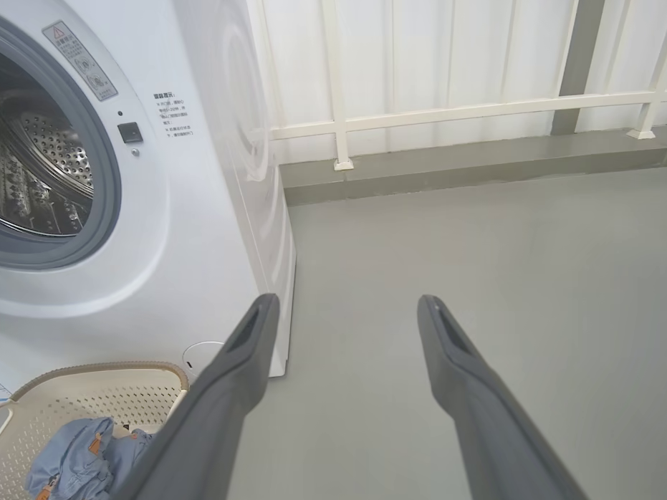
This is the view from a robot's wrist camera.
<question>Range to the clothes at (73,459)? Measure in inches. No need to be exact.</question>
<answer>The clothes at (73,459) sits 17 inches from the camera.</answer>
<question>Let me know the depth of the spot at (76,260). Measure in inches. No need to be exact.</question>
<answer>The distance between the lens and the spot at (76,260) is 19 inches.</answer>
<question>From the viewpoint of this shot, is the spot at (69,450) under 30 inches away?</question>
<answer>yes</answer>
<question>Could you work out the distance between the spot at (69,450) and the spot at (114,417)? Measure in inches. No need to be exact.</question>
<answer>Between the spot at (69,450) and the spot at (114,417), the distance is 6 inches.</answer>
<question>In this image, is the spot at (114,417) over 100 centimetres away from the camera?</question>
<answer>no</answer>
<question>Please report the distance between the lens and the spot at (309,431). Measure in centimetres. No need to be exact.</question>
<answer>Along the camera's viewing axis, the spot at (309,431) is 54 centimetres out.</answer>
